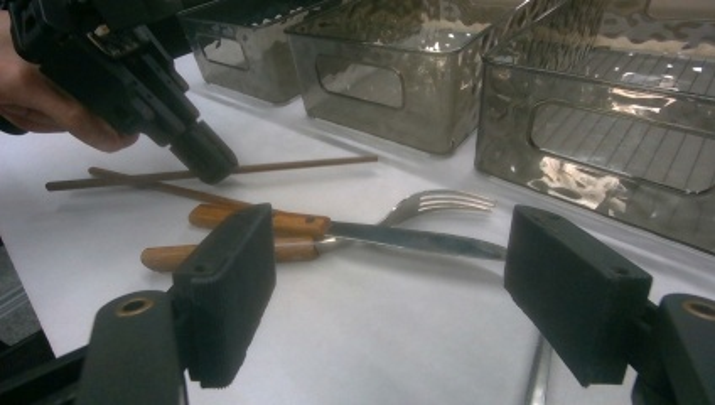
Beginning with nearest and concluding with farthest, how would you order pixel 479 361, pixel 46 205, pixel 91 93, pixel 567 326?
pixel 567 326 < pixel 479 361 < pixel 91 93 < pixel 46 205

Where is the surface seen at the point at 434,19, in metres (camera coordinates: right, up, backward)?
(0.099, 0.235, -0.468)

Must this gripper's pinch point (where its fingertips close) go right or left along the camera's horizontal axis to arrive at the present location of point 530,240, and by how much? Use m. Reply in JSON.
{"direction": "right", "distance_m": 0.034}

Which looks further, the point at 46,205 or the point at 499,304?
the point at 46,205

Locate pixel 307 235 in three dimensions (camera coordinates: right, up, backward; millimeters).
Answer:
(-28, -19, -207)

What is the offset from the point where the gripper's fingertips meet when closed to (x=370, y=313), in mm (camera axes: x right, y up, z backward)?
(-2, -48, -67)

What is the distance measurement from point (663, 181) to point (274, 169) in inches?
9.22

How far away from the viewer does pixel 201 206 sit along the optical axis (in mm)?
241

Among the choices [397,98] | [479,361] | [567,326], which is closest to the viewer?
[567,326]

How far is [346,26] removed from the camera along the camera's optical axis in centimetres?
34.6

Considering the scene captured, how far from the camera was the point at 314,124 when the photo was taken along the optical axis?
0.333m

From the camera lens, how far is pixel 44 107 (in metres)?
0.215

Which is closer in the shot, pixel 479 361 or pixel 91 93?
pixel 479 361

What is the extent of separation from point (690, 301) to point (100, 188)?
353mm

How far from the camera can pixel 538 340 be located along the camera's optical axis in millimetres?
160

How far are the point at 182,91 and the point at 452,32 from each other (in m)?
0.347

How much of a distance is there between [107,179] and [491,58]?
0.294m

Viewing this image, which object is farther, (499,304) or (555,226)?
(499,304)

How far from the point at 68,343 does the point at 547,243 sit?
227mm

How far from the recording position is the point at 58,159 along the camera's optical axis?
338mm

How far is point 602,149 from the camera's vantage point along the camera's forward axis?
18.5 cm

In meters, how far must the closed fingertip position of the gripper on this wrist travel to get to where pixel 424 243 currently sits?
0.082

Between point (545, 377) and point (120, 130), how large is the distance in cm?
25.2

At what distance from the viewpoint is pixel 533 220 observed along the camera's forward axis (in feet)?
0.294

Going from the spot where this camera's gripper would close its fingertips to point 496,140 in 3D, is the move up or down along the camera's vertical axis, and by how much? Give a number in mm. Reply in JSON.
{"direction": "up", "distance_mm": 44}

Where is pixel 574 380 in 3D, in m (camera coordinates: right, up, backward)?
(0.087, -0.071, -0.146)

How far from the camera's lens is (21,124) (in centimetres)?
24.0
